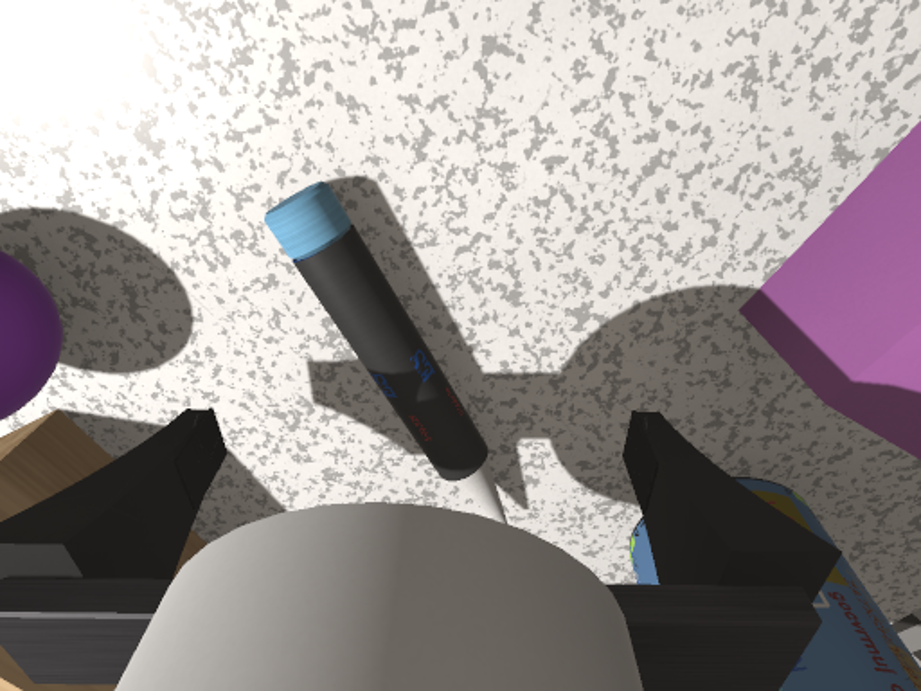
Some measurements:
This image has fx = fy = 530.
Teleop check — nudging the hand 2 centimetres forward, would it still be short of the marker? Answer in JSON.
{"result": false}
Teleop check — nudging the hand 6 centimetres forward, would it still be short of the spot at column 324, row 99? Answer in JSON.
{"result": false}
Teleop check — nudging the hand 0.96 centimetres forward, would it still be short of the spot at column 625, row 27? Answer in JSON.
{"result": true}
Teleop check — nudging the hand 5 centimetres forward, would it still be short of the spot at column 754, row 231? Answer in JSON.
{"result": false}
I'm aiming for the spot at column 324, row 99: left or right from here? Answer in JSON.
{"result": "left"}
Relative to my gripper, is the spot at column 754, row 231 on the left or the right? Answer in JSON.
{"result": "right"}
